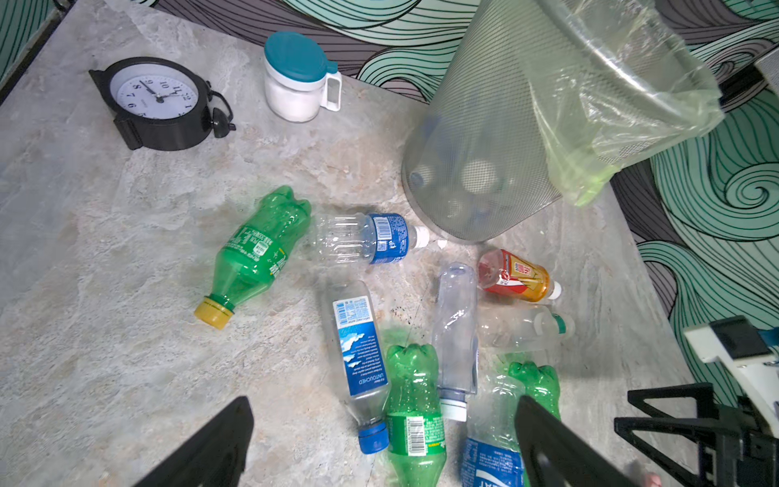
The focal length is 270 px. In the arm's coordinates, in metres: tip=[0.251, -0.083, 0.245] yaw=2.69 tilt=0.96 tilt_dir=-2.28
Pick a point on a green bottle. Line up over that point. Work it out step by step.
Green bottle: pixel (252, 256)
Where the gripper would land: (306, 398)
Gap right in the picture ≈ -0.073 m
Gap up in the picture ≈ 0.123 m
Picture right, in the arm's axes = (cos(yaw), sin(yaw)) = (cos(2.69), sin(2.69)) = (-0.900, 0.436)
Picture up, in the arm's axes = (-sin(yaw), cos(yaw)) = (-0.436, -0.900)
Move = gap right * picture right + gap up * picture up = -0.073 * (-0.900, 0.436) + 0.123 * (-0.436, -0.900) = (0.012, -0.143) m
Target = tip + move = (0.251, -0.083) + (0.012, -0.143) = (0.263, -0.226) m
Distance to move = sqrt(0.012^2 + (-0.143)^2) = 0.144 m
Lined up before moving (within 0.02 m)? 0.144 >= 0.02, so no
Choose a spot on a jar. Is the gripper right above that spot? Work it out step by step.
Jar: pixel (298, 68)
Where the gripper would land: (306, 398)
Gap right in the picture ≈ -0.060 m
Gap up in the picture ≈ 0.374 m
Picture right, in the arm's axes = (cos(yaw), sin(yaw)) = (cos(2.69), sin(2.69)) = (-0.900, 0.436)
Picture up, in the arm's axes = (-sin(yaw), cos(yaw)) = (-0.436, -0.900)
Move = gap right * picture right + gap up * picture up = -0.060 * (-0.900, 0.436) + 0.374 * (-0.436, -0.900) = (-0.109, -0.363) m
Target = tip + move = (0.251, -0.083) + (-0.109, -0.363) = (0.142, -0.446) m
Distance to move = sqrt((-0.109)^2 + (-0.363)^2) = 0.379 m
Lined up (within 0.02 m)? 0.379 >= 0.02, so no
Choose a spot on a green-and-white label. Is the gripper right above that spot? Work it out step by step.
Green-and-white label: pixel (415, 432)
Where the gripper would land: (306, 398)
Gap right in the picture ≈ 0.102 m
Gap up in the picture ≈ -0.029 m
Picture right, in the arm's axes = (cos(yaw), sin(yaw)) = (cos(2.69), sin(2.69)) = (-0.900, 0.436)
Picture up, in the arm's axes = (-sin(yaw), cos(yaw)) = (-0.436, -0.900)
Move = gap right * picture right + gap up * picture up = 0.102 * (-0.900, 0.436) + (-0.029) * (-0.436, -0.900) = (-0.079, 0.071) m
Target = tip + move = (0.251, -0.083) + (-0.079, 0.071) = (0.172, -0.012) m
Distance to move = sqrt((-0.079)^2 + 0.071^2) = 0.106 m
Lined up (within 0.02 m)? 0.106 >= 0.02, so no
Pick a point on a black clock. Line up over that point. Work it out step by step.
Black clock: pixel (158, 97)
Where the gripper would land: (306, 398)
Gap right in the picture ≈ -0.213 m
Gap up in the picture ≈ 0.309 m
Picture right, in the arm's axes = (cos(yaw), sin(yaw)) = (cos(2.69), sin(2.69)) = (-0.900, 0.436)
Picture up, in the arm's axes = (-sin(yaw), cos(yaw)) = (-0.436, -0.900)
Move = gap right * picture right + gap up * picture up = -0.213 * (-0.900, 0.436) + 0.309 * (-0.436, -0.900) = (0.057, -0.371) m
Target = tip + move = (0.251, -0.083) + (0.057, -0.371) = (0.308, -0.454) m
Distance to move = sqrt(0.057^2 + (-0.371)^2) = 0.375 m
Lined up before moving (within 0.02 m)? 0.375 >= 0.02, so no
